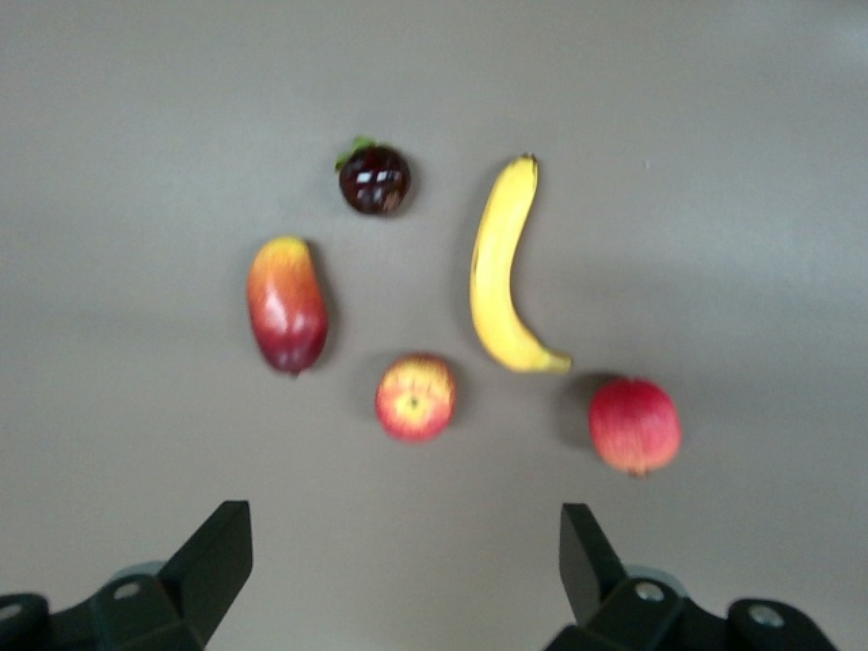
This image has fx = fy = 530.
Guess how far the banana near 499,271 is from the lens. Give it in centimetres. Roughly 44.4 centimetres
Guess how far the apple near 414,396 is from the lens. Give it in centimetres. Roughly 44.0 centimetres
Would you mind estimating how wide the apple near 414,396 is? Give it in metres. Roughly 0.067 metres
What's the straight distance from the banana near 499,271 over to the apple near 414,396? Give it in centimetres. Roughly 12.7 centimetres
